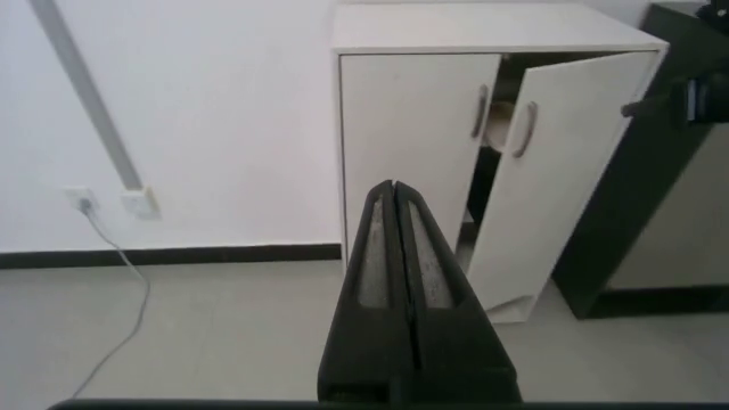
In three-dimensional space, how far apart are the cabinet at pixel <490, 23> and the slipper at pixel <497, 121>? 0.186m
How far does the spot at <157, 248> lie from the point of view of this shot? 1.122m
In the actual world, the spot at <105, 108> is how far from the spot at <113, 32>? 0.179m
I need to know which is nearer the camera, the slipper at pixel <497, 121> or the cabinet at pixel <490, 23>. The cabinet
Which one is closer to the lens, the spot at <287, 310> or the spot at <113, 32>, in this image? The spot at <113, 32>
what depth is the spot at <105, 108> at 0.836m
